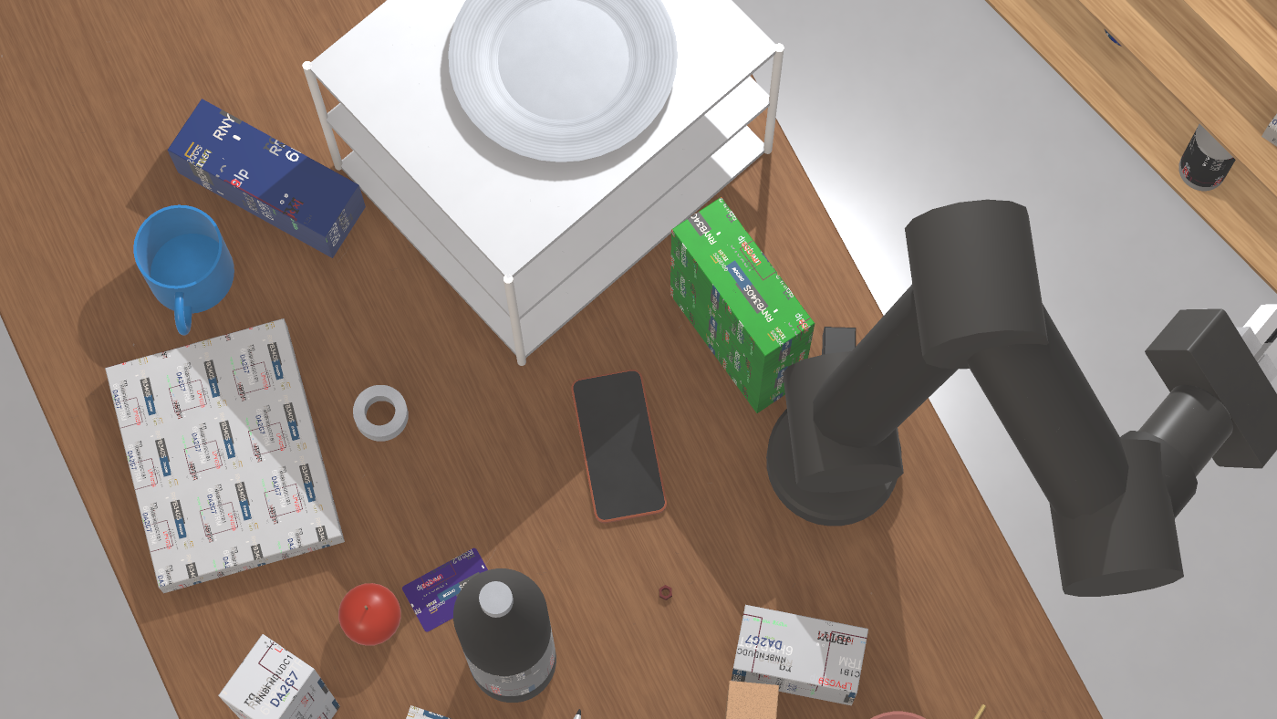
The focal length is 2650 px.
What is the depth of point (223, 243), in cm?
274.6
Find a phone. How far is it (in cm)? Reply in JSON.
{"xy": [618, 446], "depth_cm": 274.2}
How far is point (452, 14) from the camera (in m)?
2.594
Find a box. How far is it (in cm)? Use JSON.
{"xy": [266, 178], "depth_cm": 276.4}
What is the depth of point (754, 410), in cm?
275.8
